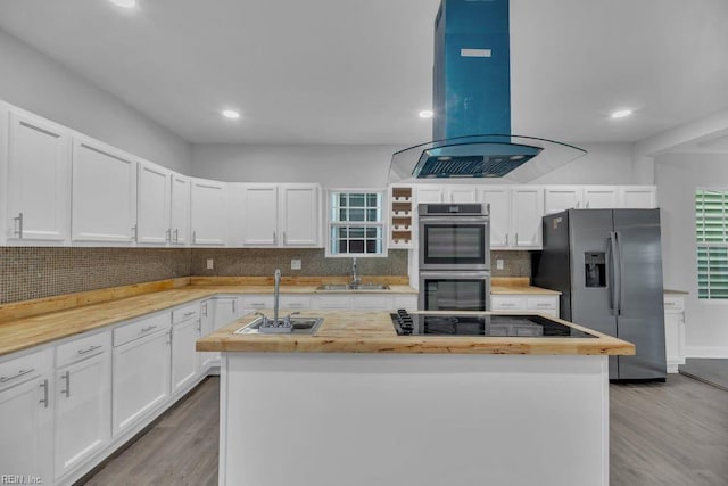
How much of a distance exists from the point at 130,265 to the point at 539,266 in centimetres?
458

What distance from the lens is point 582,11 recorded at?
6.58 feet

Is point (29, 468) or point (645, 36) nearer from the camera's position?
point (29, 468)

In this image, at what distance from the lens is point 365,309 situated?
3.87m

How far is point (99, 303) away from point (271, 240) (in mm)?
1719

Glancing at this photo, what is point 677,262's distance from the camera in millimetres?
4465

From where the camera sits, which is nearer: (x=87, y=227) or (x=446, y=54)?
(x=446, y=54)

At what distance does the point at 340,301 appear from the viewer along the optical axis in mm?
3859

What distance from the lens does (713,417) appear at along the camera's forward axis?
114 inches

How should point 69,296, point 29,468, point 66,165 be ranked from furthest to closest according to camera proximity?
point 69,296 → point 66,165 → point 29,468

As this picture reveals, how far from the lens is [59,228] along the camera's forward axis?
2.14 metres

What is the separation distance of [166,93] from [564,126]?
4.09 metres

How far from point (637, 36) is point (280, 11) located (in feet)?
7.49

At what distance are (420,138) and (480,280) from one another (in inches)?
73.5

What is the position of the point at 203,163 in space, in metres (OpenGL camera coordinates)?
(-2.10, 1.04, -4.50)

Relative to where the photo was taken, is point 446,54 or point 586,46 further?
point 586,46

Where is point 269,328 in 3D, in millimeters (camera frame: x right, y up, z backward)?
(-513, -461, -1861)

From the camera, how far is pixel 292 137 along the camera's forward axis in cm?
421

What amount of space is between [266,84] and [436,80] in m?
1.60

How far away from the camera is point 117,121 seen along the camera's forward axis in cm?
318

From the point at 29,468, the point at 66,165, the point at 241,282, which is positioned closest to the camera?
the point at 29,468

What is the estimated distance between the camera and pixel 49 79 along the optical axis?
2486 millimetres

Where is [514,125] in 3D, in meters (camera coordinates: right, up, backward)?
(1.66, 1.29, -3.80)
